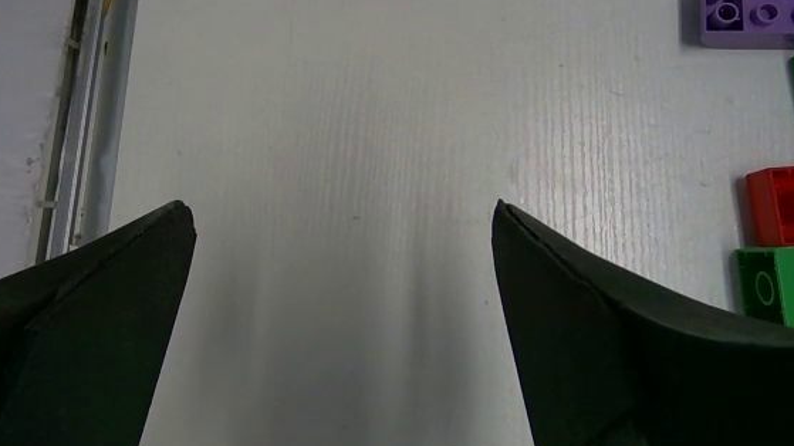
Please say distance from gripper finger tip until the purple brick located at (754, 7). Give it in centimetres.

21.2 centimetres.

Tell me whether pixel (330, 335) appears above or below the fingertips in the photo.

Below.

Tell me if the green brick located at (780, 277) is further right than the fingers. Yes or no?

Yes.

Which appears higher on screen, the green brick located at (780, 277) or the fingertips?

The fingertips.

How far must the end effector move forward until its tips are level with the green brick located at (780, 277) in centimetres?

1.5 centimetres.

